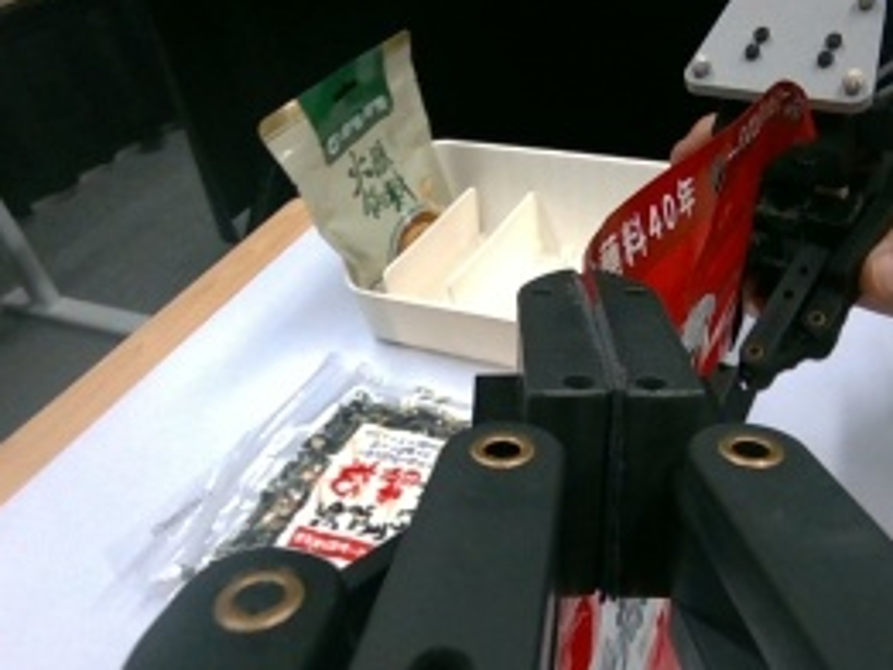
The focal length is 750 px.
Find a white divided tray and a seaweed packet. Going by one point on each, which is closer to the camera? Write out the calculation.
White divided tray: at (511, 234), depth ≈ 53.8 cm
Seaweed packet: at (350, 135), depth ≈ 47.4 cm
Comparison: 47.4 < 53.8
Closer to the camera: seaweed packet
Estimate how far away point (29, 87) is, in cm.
210.4
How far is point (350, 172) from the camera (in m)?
0.482
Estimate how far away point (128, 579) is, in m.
0.392
